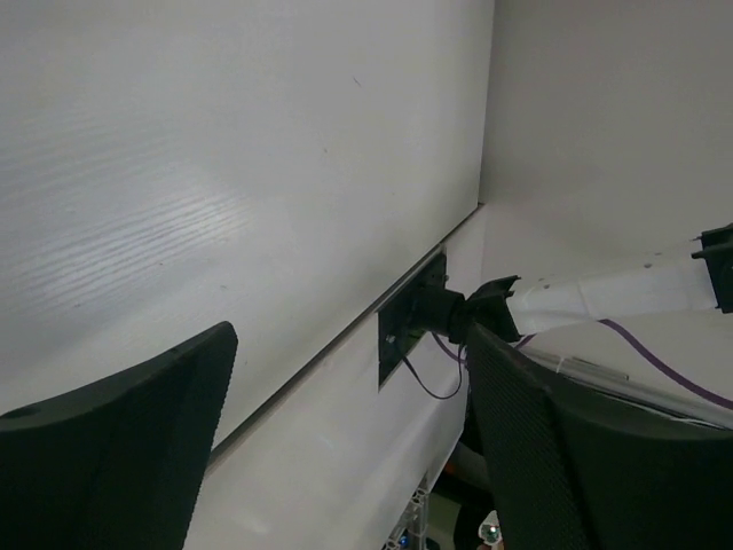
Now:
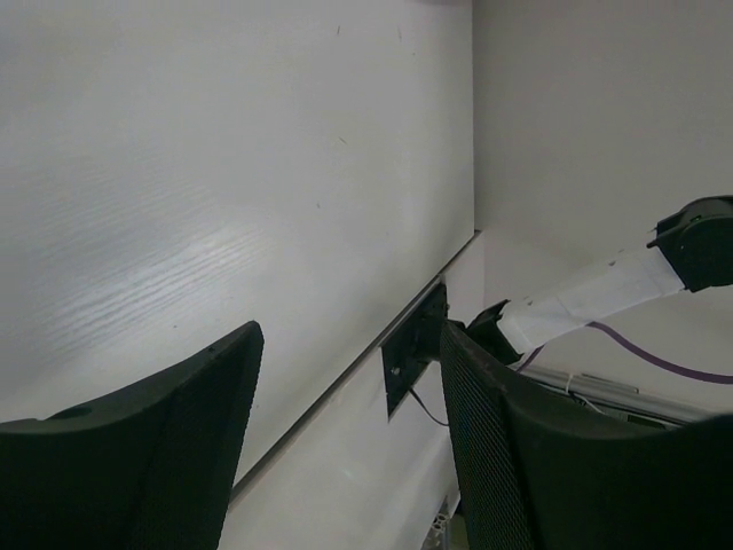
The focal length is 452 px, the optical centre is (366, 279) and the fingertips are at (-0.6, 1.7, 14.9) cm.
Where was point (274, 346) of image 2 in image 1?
[262, 305]
